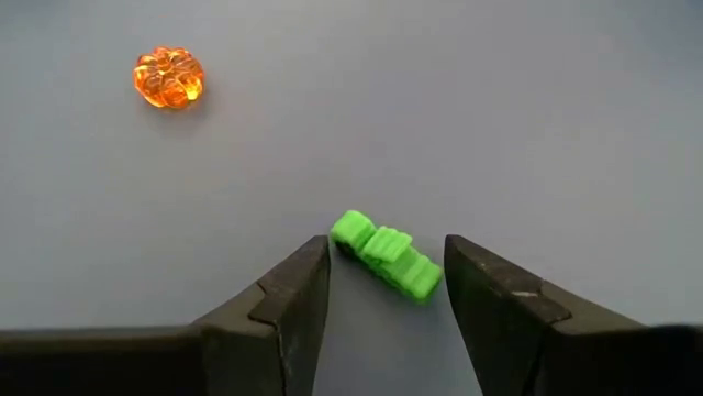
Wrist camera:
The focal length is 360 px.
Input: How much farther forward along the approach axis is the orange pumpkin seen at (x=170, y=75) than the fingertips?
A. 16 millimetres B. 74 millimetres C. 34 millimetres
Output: C
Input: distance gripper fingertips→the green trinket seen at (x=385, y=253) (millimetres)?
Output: 16 millimetres.
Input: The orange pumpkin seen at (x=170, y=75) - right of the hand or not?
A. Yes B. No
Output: B
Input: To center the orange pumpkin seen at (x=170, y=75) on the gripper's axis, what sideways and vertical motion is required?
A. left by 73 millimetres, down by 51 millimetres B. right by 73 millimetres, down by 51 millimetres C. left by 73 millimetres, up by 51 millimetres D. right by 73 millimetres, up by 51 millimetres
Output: C
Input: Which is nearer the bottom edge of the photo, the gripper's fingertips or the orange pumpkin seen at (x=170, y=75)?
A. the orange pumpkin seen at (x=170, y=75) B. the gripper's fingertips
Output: B
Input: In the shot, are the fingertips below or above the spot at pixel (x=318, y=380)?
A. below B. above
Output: B
